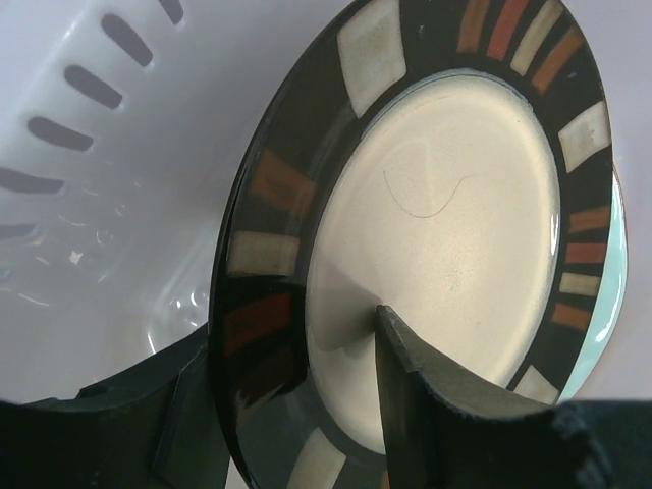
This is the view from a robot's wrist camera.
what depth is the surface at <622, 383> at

roughly 0.283 m

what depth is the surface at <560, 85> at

roughly 0.159 m

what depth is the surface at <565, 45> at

roughly 0.150 m

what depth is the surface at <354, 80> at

roughly 0.102 m

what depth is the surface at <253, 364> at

roughly 0.102 m

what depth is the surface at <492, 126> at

roughly 0.149 m

